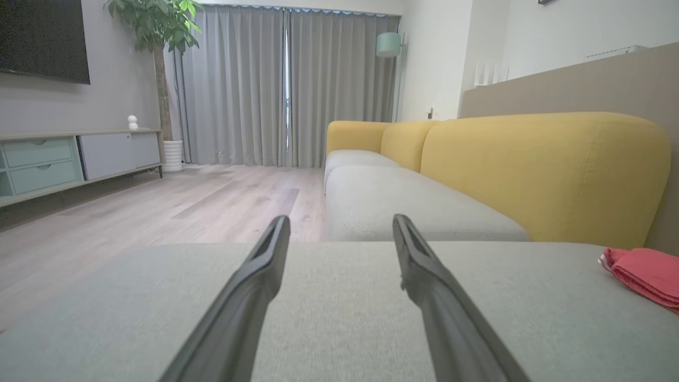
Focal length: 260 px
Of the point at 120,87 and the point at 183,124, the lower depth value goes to the point at 120,87.
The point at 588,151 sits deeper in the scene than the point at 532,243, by 3 in.
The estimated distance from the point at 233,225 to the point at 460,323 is 63 in.
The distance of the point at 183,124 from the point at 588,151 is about 161 in.
